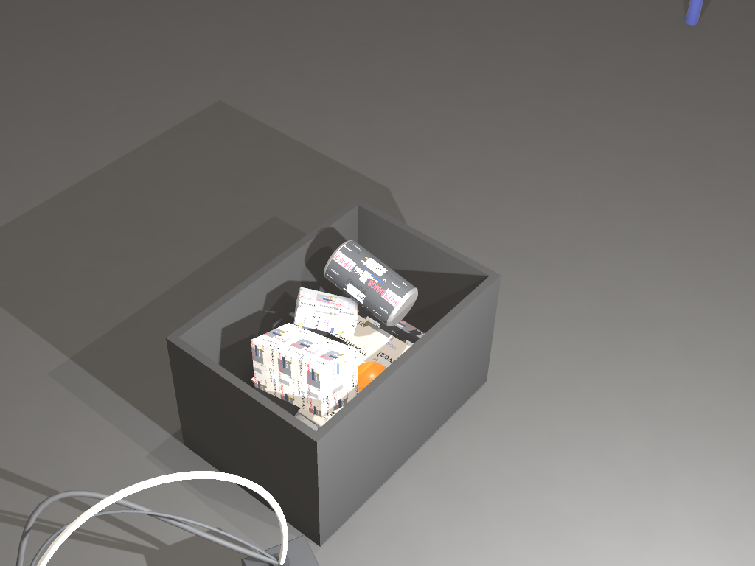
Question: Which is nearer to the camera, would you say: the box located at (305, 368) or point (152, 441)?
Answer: box located at (305, 368)

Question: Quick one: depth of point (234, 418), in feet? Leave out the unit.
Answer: 4.4

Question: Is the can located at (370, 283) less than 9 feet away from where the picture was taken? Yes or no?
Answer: Yes

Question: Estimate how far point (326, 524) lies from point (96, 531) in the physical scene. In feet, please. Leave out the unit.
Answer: 1.0

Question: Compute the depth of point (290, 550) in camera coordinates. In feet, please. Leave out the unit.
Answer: 4.1

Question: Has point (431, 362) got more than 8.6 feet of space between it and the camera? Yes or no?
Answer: No

